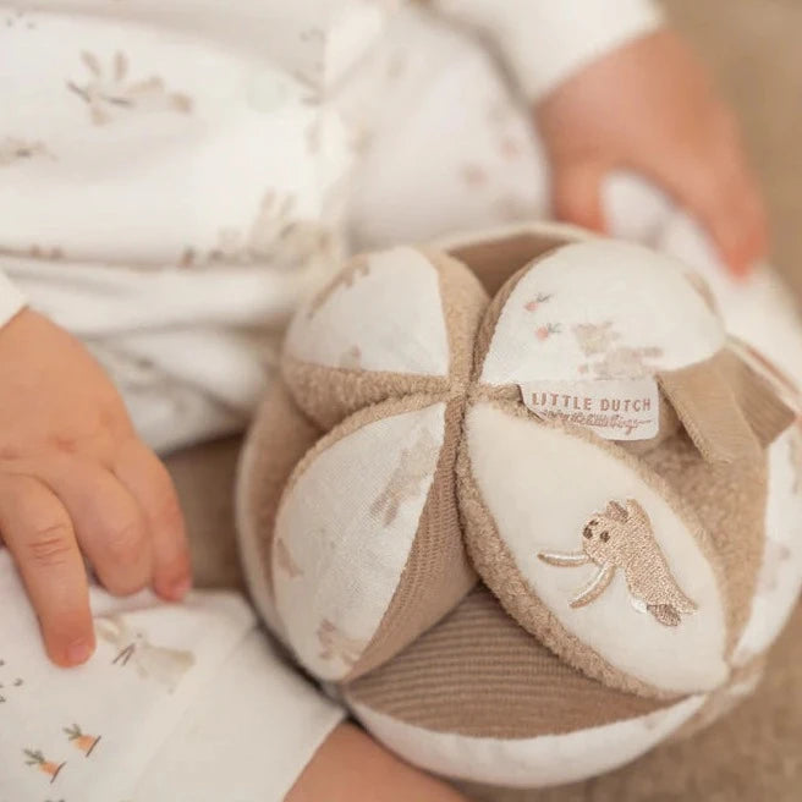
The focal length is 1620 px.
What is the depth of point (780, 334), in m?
0.53
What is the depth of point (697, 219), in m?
0.56
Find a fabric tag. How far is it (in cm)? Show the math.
Pixel: (599, 405)
Edge pixels: (521, 394), (659, 413)
Size in pixels = √((659 − 521)² + (413 − 394)²) = 139 px
Physical size ≈ 3.4 cm
Depth = focal length × physical size ÷ size in pixels = 1620 × 3.4 ÷ 139 = 39.6 cm
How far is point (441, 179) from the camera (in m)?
0.57
